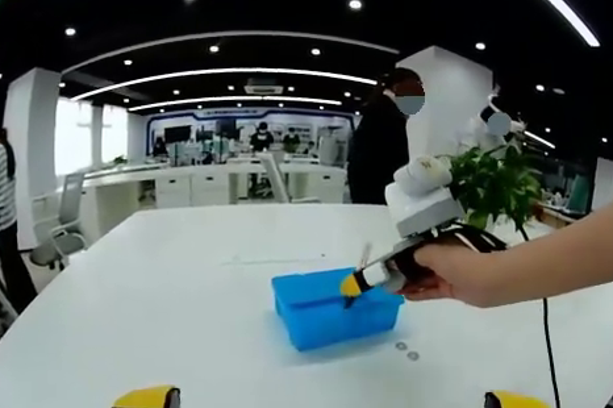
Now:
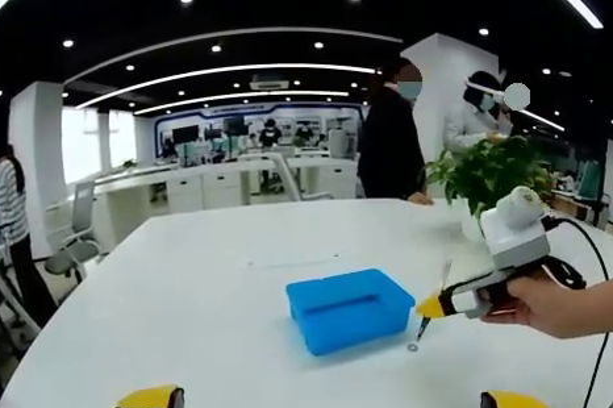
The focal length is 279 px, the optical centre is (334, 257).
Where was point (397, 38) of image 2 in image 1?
[394, 49]
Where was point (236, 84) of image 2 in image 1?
[230, 87]
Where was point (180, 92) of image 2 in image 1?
[175, 91]
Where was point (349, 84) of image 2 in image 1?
[342, 93]
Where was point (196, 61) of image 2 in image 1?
[193, 60]
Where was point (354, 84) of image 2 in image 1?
[347, 94]
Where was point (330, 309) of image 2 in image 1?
[318, 306]
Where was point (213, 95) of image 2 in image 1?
[207, 96]
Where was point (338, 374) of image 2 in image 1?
[325, 370]
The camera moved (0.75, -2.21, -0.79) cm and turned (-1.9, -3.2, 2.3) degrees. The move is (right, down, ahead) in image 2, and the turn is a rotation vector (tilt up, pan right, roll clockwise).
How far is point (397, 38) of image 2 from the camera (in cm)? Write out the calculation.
In image 1: (394, 49)
Lens distortion: too large to triangulate
Depth ≈ 290.4 cm
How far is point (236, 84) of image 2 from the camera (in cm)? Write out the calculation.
In image 1: (230, 87)
Lens distortion: too large to triangulate
Depth ≈ 451.5 cm
